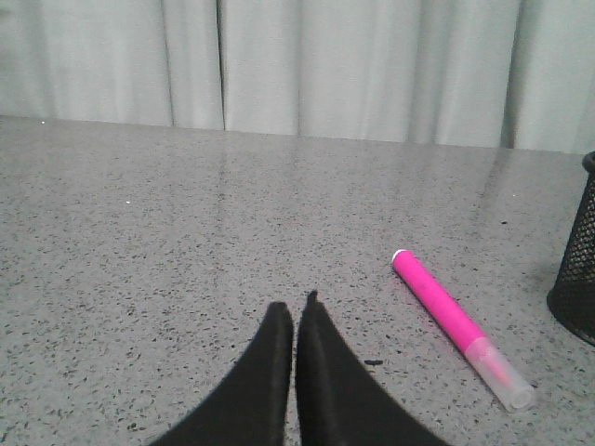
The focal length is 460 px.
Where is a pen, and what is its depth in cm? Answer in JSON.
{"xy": [513, 390], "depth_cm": 21.0}
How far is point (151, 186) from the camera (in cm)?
43.9
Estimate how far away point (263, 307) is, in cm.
27.2
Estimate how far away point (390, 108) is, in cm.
64.2
